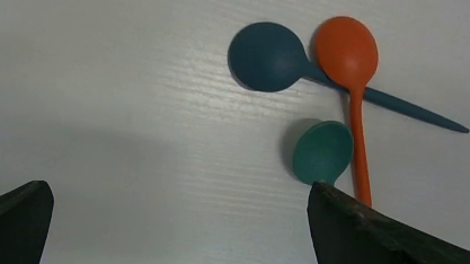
If x-coordinates increased from the right edge toward the left edge, would the blue spoon at 267,56 have a higher x-coordinate than the blue handle?
Answer:
yes
With the photo rotated by one half turn, is the blue spoon at 267,56 to the right or left of the red-orange spoon at 347,56?
Answer:
right
Drag the teal spoon at 322,150 horizontally toward the nearest side edge of the frame. Which of its sides is at the back, right or left?
Answer:
left
Moving the blue handle the greatest distance sideways to touch a side border, which border, left or right, would it touch?
Answer:
left
